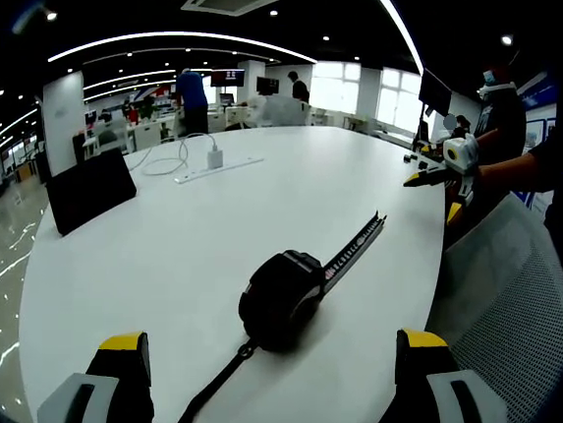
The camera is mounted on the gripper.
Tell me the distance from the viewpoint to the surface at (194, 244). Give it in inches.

12 in

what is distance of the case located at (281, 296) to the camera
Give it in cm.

14 cm

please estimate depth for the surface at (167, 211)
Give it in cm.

37 cm

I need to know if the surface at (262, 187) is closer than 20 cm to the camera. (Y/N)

N

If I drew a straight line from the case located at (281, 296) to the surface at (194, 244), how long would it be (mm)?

202 mm

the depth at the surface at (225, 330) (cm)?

18 cm

